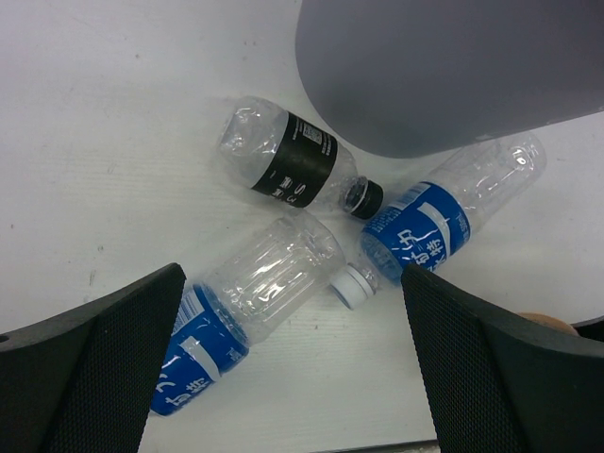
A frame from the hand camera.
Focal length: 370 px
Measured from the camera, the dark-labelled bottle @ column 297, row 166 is 25.3 cm away.
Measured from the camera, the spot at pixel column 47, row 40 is 27.5 cm away.
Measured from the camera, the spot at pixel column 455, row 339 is 9.6 cm away.
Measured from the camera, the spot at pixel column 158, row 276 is 13.1 cm away.
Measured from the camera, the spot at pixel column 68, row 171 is 27.5 cm away.
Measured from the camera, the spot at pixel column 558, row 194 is 37.8 cm away.
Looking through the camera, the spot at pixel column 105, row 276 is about 27.9 cm away.
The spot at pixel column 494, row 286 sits 35.7 cm from the camera.
